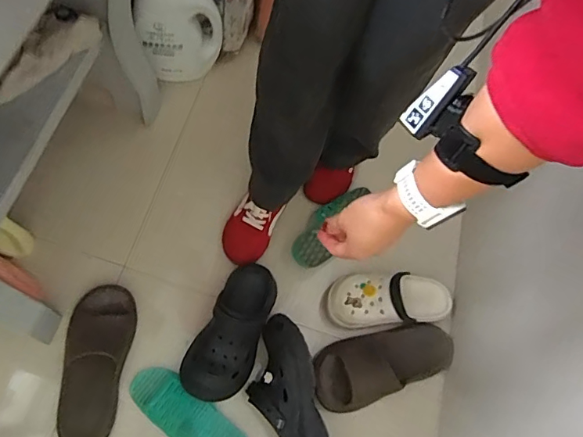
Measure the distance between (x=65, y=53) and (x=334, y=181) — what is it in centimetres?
59.4

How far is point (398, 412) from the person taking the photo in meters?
0.97

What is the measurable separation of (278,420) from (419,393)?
327mm

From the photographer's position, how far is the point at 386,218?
1.571 ft

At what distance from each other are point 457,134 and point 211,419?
2.144ft

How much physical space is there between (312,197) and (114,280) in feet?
1.48

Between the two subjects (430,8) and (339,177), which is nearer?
(430,8)

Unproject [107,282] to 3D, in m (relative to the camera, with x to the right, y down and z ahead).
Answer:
(-0.367, 0.128, 0.883)

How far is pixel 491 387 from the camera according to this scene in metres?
0.88

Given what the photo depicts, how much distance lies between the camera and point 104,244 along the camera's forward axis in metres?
0.91

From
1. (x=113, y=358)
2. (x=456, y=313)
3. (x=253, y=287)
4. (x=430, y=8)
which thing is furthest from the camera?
(x=456, y=313)

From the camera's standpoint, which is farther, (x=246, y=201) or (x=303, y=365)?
(x=246, y=201)

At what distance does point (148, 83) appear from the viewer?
1004 millimetres

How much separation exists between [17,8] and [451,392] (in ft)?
3.10

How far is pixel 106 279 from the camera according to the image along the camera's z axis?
885 mm

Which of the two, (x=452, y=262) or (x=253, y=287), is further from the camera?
(x=452, y=262)

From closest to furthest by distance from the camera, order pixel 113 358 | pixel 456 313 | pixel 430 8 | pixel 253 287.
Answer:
pixel 430 8
pixel 113 358
pixel 253 287
pixel 456 313

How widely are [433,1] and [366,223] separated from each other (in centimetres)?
27.3

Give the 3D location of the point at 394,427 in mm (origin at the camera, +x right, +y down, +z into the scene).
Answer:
(193, 405, 957)

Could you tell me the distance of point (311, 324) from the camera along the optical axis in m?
0.94

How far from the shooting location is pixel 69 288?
0.85m

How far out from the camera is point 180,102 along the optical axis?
1057mm

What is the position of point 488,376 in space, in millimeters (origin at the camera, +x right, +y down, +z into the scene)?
(339, 277, 888)
